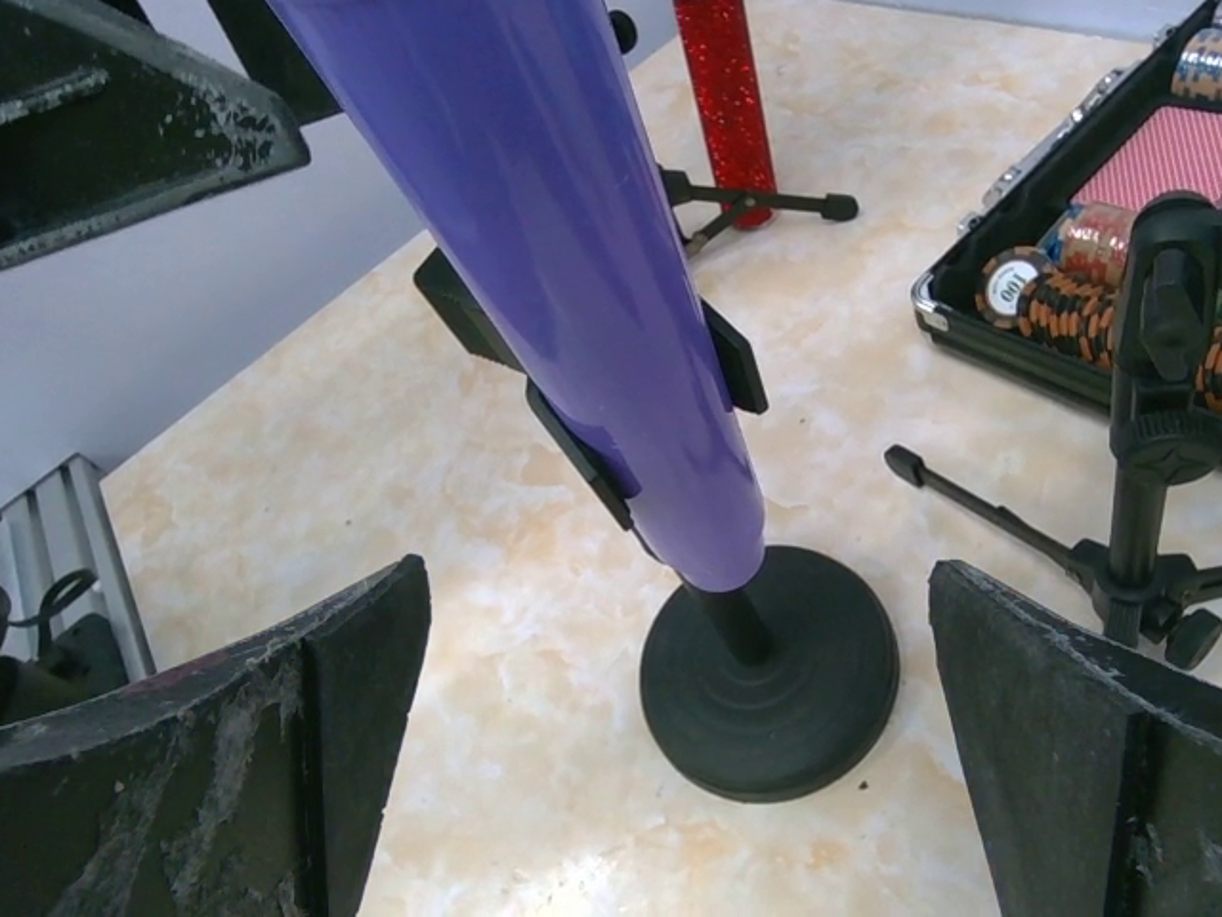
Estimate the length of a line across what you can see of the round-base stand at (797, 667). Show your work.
Physical size ≈ 10.6 cm
Edges: (652, 731), (890, 627)
Apparent size = √((890 - 652)² + (731 - 627)²) = 260 px
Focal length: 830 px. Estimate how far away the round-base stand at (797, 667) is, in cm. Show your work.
Distance from the camera = focal length · physical size / apparent size = 830 · 10.6 / 260 = 33.8 cm
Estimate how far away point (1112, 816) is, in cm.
8.6
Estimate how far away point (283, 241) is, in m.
0.686
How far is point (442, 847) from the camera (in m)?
0.352
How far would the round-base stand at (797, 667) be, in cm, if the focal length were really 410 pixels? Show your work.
Distance from the camera = focal length · physical size / apparent size = 410 · 10.6 / 260 = 16.7 cm
